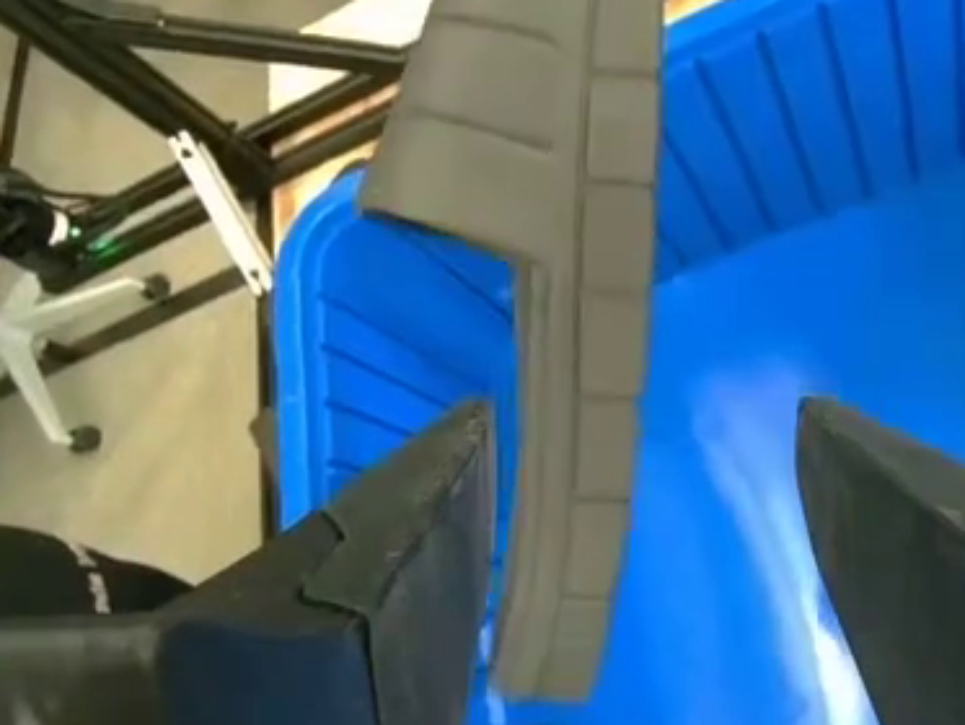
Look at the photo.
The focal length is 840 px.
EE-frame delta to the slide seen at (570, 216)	left by 1 centimetre, up by 0 centimetres, forward by 9 centimetres
